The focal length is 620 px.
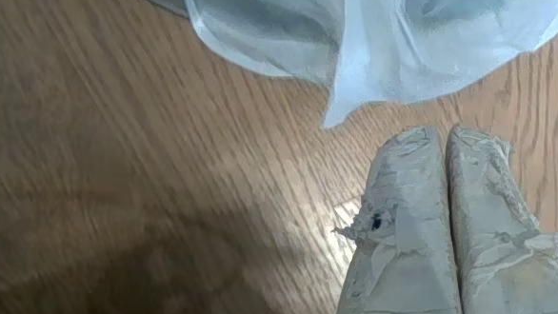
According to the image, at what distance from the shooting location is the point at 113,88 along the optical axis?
468mm

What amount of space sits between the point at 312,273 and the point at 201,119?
17.2 cm

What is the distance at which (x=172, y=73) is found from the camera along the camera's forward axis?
0.466m

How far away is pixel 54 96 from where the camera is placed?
467 mm

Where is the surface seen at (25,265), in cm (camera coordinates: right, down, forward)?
(-19.5, 8.6, 51.8)

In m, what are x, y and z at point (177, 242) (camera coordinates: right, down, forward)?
(-0.080, 0.070, 0.521)

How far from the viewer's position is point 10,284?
524mm

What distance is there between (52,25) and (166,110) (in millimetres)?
92

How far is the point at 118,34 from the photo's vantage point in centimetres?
45.3

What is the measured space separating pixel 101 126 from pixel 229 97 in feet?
0.309

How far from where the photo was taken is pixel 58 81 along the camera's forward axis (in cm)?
46.3

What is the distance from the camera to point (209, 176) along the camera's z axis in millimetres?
499

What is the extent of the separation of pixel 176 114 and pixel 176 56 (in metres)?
0.044

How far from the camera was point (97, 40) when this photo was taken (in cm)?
45.4

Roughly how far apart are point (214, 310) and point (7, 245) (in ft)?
0.556

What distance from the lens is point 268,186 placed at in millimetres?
509

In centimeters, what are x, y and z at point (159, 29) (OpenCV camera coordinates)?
(-8.1, -8.8, 45.3)

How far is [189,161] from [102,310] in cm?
15.6
